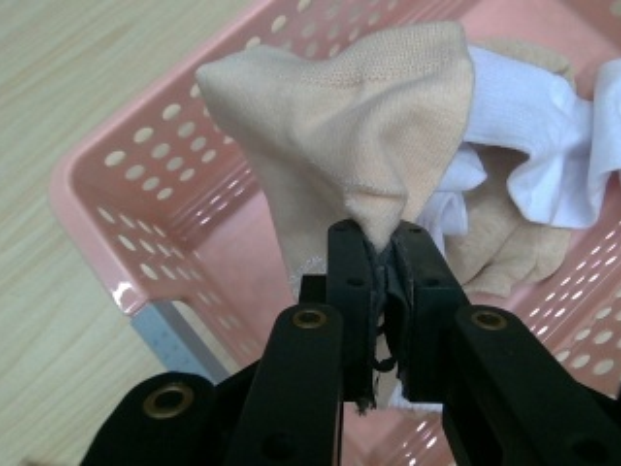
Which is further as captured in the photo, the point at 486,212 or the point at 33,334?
the point at 33,334

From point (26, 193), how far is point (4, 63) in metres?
0.088

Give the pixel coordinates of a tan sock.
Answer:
(354, 136)

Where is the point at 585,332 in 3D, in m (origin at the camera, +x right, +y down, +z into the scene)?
(0.134, 0.049, 0.195)

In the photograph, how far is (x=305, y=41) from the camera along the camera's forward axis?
211 mm

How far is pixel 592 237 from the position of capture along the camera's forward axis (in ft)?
0.728

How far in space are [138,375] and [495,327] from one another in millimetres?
214

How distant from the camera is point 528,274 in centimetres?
21.1

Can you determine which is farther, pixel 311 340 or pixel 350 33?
pixel 350 33

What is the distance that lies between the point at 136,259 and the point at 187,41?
16.3cm

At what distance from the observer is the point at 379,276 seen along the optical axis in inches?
3.76

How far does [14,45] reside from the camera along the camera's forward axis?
0.277 m

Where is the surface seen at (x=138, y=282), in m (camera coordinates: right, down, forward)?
(-0.062, 0.018, 0.156)

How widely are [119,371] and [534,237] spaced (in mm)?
232

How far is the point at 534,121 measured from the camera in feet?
0.617

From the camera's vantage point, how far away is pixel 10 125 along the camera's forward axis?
267mm

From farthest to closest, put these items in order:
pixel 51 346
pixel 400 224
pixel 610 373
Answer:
pixel 51 346
pixel 610 373
pixel 400 224

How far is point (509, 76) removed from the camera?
206 mm

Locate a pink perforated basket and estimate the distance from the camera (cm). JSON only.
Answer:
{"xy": [150, 193], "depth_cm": 21.5}
